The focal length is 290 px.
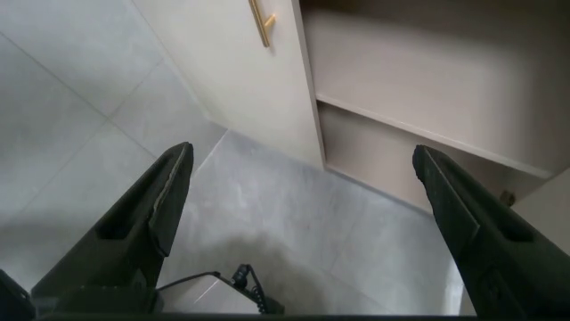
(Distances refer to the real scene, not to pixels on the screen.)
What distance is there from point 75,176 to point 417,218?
87.5 centimetres

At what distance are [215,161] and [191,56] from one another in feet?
1.51

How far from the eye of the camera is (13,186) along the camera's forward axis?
1.913ft

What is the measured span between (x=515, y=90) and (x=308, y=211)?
1.900ft

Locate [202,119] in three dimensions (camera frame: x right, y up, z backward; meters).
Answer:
(-0.264, 0.131, -0.950)

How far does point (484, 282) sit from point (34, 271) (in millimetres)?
926

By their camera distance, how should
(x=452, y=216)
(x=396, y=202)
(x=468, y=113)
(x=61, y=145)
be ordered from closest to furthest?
(x=452, y=216)
(x=468, y=113)
(x=61, y=145)
(x=396, y=202)

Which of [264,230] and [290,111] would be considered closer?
[290,111]

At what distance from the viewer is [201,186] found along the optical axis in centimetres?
101.3

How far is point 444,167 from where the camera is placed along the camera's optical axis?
112 mm

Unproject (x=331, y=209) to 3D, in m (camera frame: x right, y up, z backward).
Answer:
(0.144, -0.149, -0.871)

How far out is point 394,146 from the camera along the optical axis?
29.70 inches

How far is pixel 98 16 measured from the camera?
1.911 feet

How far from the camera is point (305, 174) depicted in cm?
93.7

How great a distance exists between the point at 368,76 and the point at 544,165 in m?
0.31

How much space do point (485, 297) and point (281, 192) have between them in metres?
0.85

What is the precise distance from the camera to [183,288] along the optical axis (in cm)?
64.9

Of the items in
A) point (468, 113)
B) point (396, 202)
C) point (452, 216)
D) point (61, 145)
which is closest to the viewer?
point (452, 216)

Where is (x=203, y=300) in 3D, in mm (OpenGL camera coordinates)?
(-170, -298, -613)

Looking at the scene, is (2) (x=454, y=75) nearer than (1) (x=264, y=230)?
Yes

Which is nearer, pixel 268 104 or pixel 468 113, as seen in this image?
pixel 468 113

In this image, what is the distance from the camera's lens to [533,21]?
0.52 meters

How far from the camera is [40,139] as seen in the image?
0.58 meters
